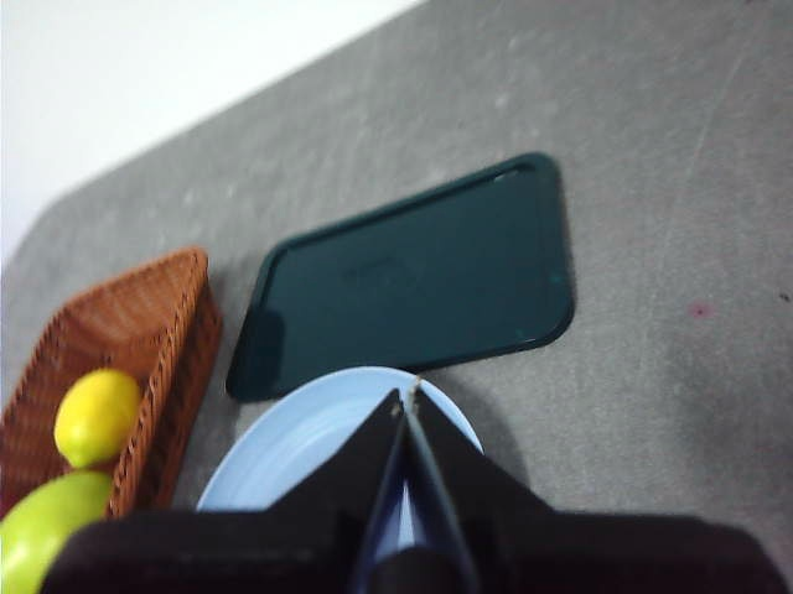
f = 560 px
Question: To retreat from the lemon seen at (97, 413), should a gripper at the image's centre head right or left in the picture?
Answer: right

Question: If someone wants the gripper to touch the lemon, which way, right or left, should they move it in the camera's view?
Answer: left

